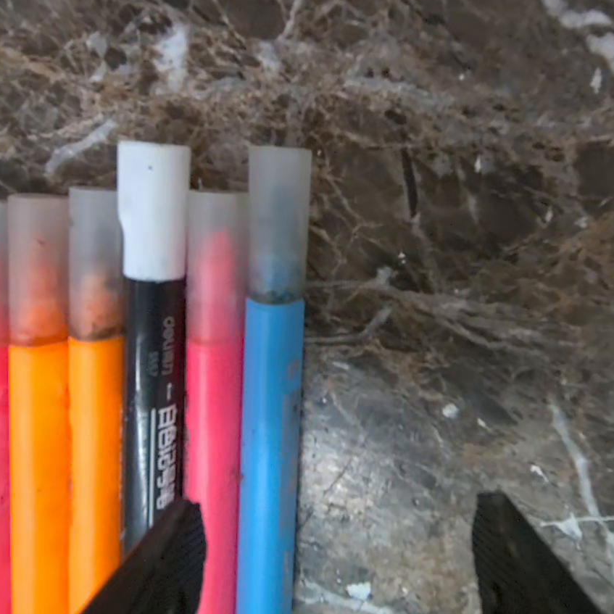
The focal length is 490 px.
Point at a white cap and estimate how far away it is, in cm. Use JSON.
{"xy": [151, 209], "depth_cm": 11.9}
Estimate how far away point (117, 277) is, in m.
0.126
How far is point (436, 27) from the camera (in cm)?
12.1
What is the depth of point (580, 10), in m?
0.119
